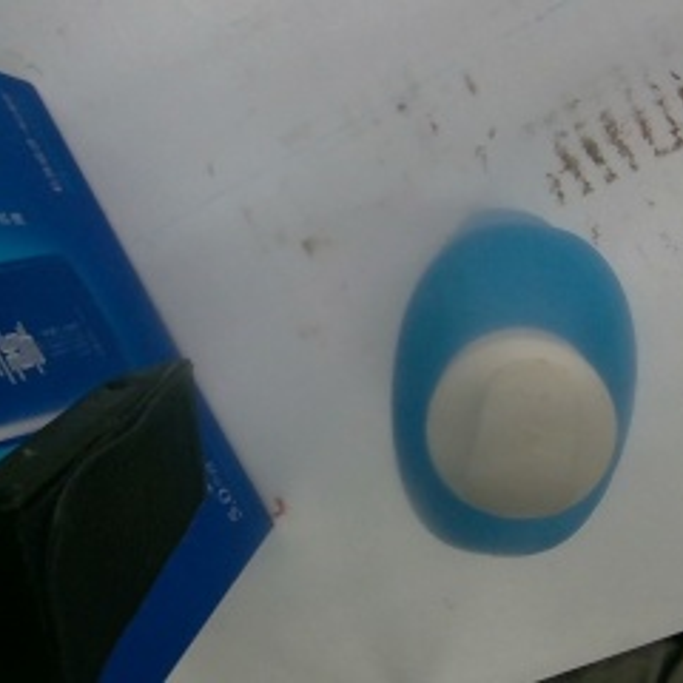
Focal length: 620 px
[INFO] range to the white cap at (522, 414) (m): 0.097
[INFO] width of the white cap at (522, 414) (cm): 3.1
